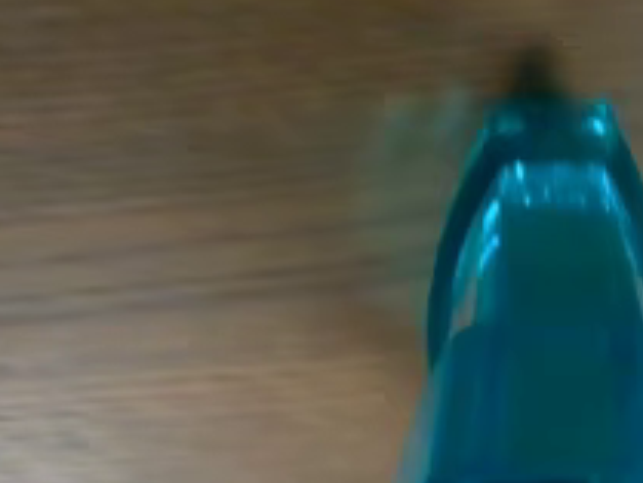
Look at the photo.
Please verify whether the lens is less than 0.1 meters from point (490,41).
No.
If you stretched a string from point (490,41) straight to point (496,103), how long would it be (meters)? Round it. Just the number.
0.01
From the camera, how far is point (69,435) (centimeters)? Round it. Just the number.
22
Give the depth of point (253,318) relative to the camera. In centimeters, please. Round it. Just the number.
20
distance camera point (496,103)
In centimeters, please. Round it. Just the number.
18
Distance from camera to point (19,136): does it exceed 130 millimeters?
Yes.
